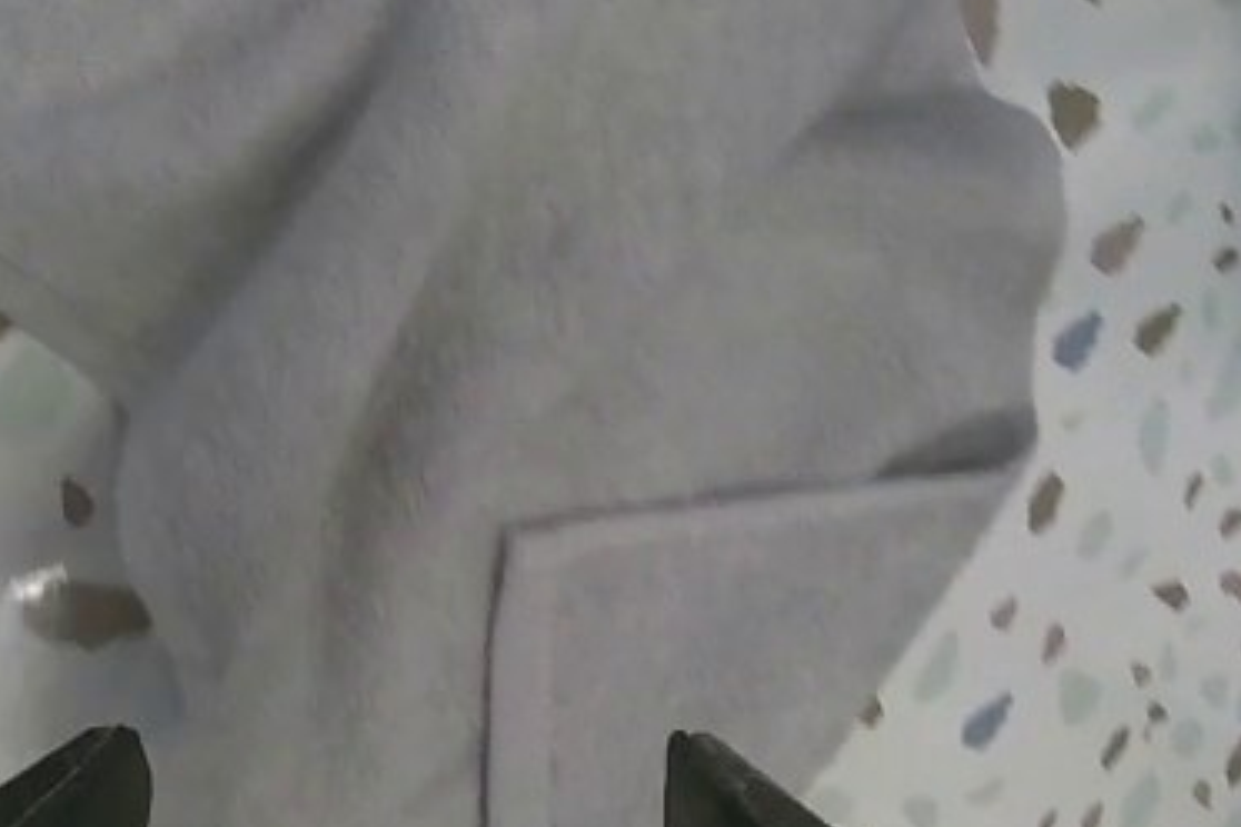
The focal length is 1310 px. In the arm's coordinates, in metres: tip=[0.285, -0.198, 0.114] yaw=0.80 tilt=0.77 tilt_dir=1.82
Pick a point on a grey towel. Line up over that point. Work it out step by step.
Grey towel: pixel (475, 121)
Spot straight below the gripper: (172, 576)
Error right in the image ~ 0.044 m
Error up in the image ~ 0.077 m
Image right, in the arm's axes = (cos(yaw), sin(yaw)) = (cos(0.80), sin(0.80)) = (0.697, 0.717)
Image up, in the arm's axes = (-sin(yaw), cos(yaw)) = (-0.717, 0.697)
Move = error right * image right + error up * image up = 0.044 * (0.697, 0.717) + 0.077 * (-0.717, 0.697) = (-0.025, 0.085) m
Goal = tip + move = (0.285, -0.198) + (-0.025, 0.085) = (0.260, -0.113) m
Length of the move = sqrt((-0.025)**2 + 0.085**2) = 0.089 m
Lined up already (within 0.02 m)? 0.089 >= 0.02, so no
